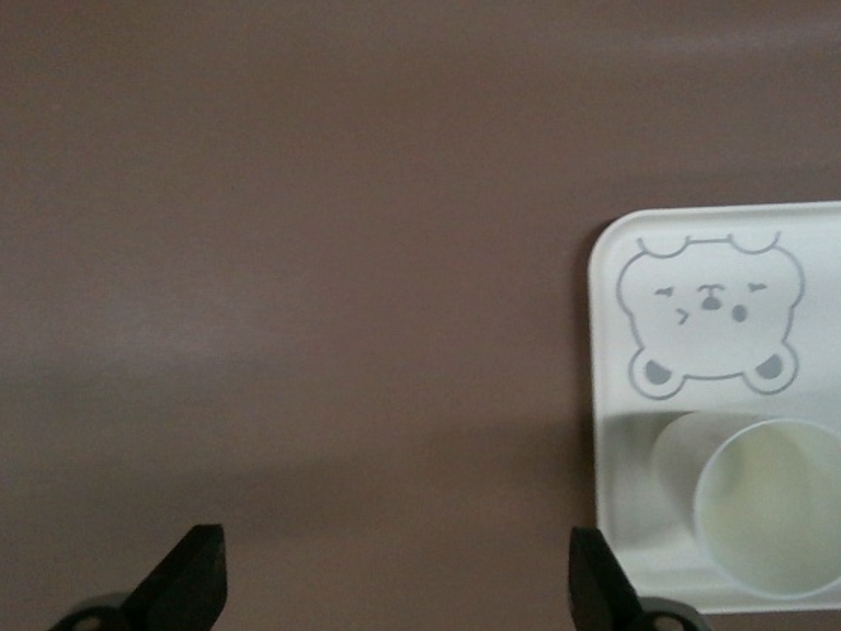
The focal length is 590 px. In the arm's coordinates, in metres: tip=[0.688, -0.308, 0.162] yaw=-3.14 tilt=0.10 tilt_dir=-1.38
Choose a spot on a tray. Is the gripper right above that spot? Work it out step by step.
Tray: at (807, 284)
Where the gripper would land: (422, 450)
Offset right in the picture ≈ 0.214 m
Offset up in the picture ≈ 0.089 m
Picture right, in the arm's axes = (cos(yaw), sin(yaw)) = (cos(-3.14), sin(-3.14)) = (-1.000, -0.002)
Picture up, in the arm's axes = (-sin(yaw), cos(yaw)) = (0.002, -1.000)
Move = offset right * picture right + offset up * picture up = 0.214 * (-1.000, -0.002) + 0.089 * (0.002, -1.000) = (-0.214, -0.089) m
Goal = tip + move = (0.688, -0.308) + (-0.214, -0.089) = (0.474, -0.397) m
Distance to move = sqrt((-0.214)^2 + (-0.089)^2) = 0.232 m
Lined up (within 0.02 m)? 0.232 >= 0.02, so no
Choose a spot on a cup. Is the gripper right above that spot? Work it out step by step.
Cup: at (772, 495)
Where the gripper would land: (422, 450)
Offset right in the picture ≈ 0.189 m
Offset up in the picture ≈ -0.026 m
Picture right, in the arm's axes = (cos(yaw), sin(yaw)) = (cos(-3.14), sin(-3.14)) = (-1.000, -0.002)
Picture up, in the arm's axes = (-sin(yaw), cos(yaw)) = (0.002, -1.000)
Move = offset right * picture right + offset up * picture up = 0.189 * (-1.000, -0.002) + (-0.026) * (0.002, -1.000) = (-0.189, 0.026) m
Goal = tip + move = (0.688, -0.308) + (-0.189, 0.026) = (0.499, -0.282) m
Distance to move = sqrt((-0.189)^2 + 0.026^2) = 0.191 m
Lined up (within 0.02 m)? 0.191 >= 0.02, so no
